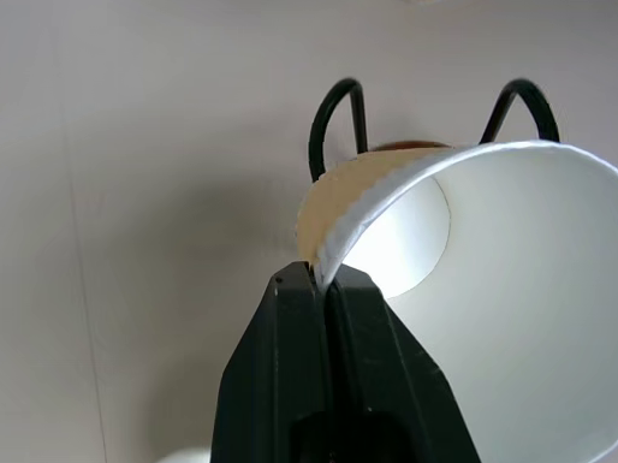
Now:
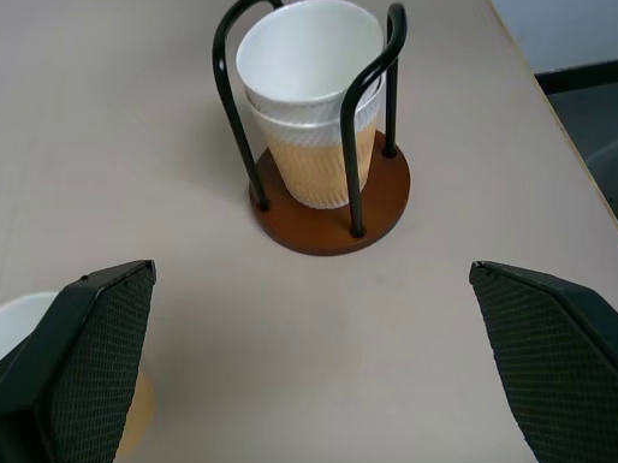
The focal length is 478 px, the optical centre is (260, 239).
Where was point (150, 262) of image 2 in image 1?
on the gripper
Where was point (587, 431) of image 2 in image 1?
on the gripper
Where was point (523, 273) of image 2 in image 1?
on the gripper
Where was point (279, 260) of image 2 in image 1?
hidden
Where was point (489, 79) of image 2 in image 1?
[583, 49]
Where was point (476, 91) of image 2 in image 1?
[568, 68]
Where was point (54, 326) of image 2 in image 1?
on the gripper
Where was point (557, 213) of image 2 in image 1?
out of view
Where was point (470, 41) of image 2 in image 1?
out of view
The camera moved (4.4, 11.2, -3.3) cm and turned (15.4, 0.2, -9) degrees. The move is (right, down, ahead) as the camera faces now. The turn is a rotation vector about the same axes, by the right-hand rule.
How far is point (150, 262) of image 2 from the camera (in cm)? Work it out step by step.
In image 1: it moves with the camera, so can't triangulate
Estimated depth ~ 10.6 cm
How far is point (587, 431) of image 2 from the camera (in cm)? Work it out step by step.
In image 1: it moves with the camera, so can't triangulate
Estimated depth ~ 6.8 cm
